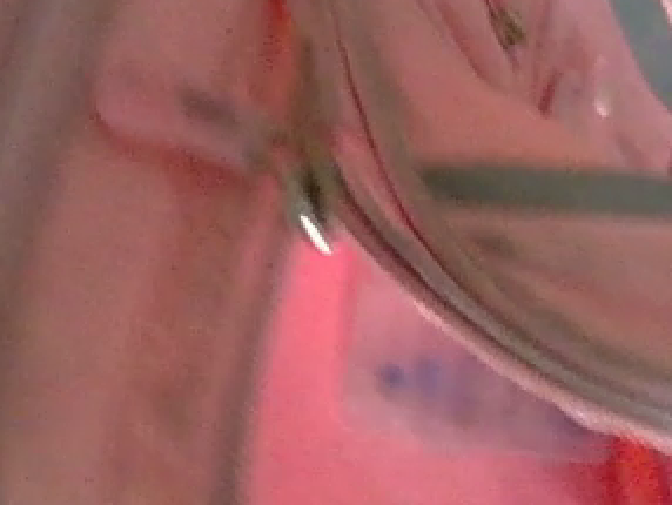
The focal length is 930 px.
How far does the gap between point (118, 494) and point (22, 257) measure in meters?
0.072

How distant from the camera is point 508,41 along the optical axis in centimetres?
37.7

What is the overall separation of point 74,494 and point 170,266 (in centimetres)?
7.3

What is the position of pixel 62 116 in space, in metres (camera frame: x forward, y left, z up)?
(0.268, 0.077, 0.038)

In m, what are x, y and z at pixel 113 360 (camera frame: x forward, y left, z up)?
(0.266, 0.064, -0.031)

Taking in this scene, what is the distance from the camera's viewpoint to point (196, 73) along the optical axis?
292mm

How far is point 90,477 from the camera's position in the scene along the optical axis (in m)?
0.259

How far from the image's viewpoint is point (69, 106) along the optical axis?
0.270 m

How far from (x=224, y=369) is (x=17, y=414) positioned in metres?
0.066

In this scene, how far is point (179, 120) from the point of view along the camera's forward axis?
0.288 metres

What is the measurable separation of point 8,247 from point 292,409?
10.3 cm

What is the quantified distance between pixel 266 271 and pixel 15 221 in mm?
79

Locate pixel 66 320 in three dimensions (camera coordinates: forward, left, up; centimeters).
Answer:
(26.0, 7.5, -1.9)

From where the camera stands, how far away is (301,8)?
0.314 m

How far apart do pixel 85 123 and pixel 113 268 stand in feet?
0.138

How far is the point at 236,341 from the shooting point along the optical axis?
0.293 metres

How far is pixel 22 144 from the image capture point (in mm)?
261

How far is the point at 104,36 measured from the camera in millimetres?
278
